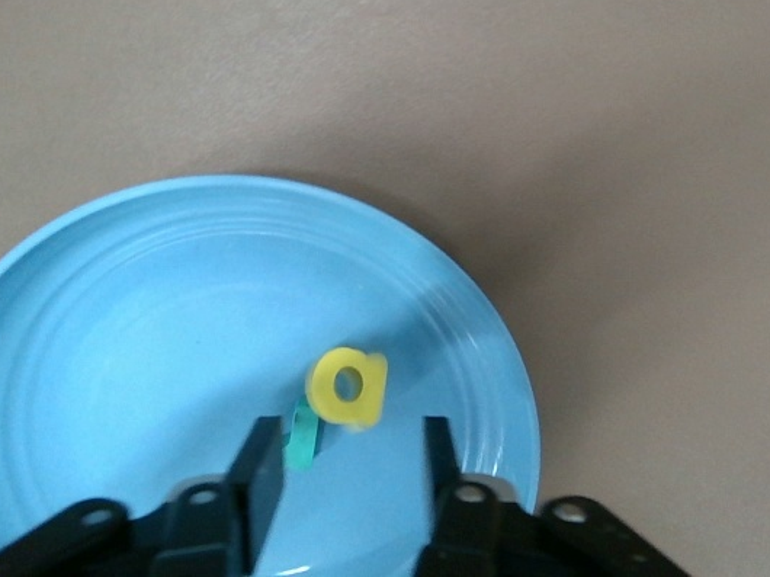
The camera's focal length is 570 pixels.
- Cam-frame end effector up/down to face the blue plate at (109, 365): up
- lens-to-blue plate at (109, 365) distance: 19 cm
